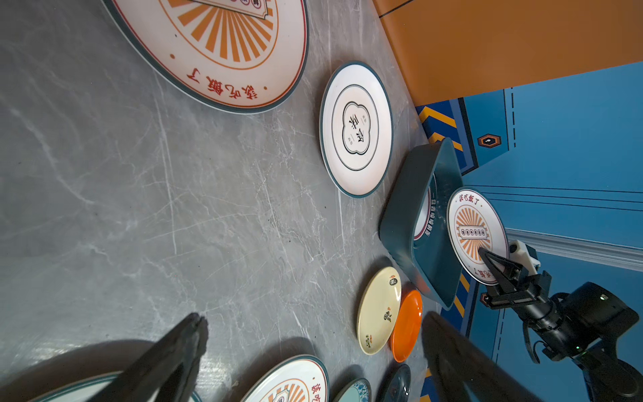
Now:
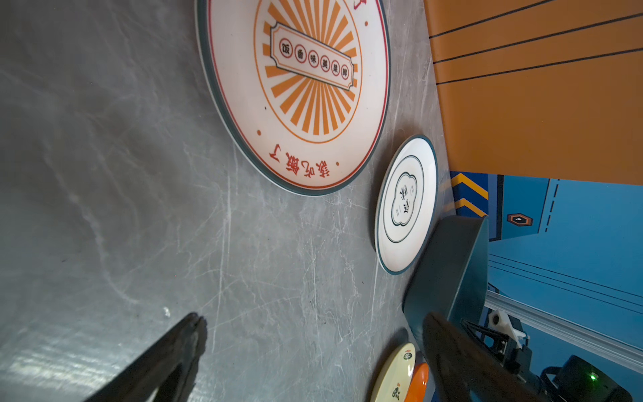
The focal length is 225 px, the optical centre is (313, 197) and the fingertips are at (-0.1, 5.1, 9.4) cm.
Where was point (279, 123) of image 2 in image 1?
[193, 49]
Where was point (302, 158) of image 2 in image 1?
[226, 82]
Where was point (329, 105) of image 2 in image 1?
[245, 33]
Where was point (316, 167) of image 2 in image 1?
[242, 91]
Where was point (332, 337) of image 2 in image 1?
[300, 255]
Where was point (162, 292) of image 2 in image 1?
[114, 197]
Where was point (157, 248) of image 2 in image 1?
[101, 158]
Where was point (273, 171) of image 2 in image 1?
[192, 88]
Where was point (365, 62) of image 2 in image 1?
out of view
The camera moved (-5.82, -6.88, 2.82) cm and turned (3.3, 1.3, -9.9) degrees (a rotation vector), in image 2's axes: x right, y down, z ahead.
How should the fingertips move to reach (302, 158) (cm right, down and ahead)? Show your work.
Same point in image 1: (226, 82)
Lens distortion: small, but non-square pixels can throw off triangulation
Depth ~ 18.1 cm
Right of the camera ~ -0.9 cm
Down from the camera ~ -2.9 cm
Offset = (right, down, depth) - fingertips = (-0.9, -2.9, 18.1) - (-0.1, 5.1, 9.4) = (-0.8, -8.0, 8.7) cm
Between the fingers? no
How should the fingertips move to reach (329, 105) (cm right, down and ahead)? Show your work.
Same point in image 1: (245, 33)
Lens distortion: small, but non-square pixels can throw off triangulation
Depth ~ 19.4 cm
Right of the camera ~ 1.4 cm
Down from the camera ~ -7.4 cm
Offset = (right, down, depth) - fingertips = (1.4, -7.4, 19.4) - (-0.1, 5.1, 9.4) = (1.5, -12.5, 10.0) cm
Between the fingers? no
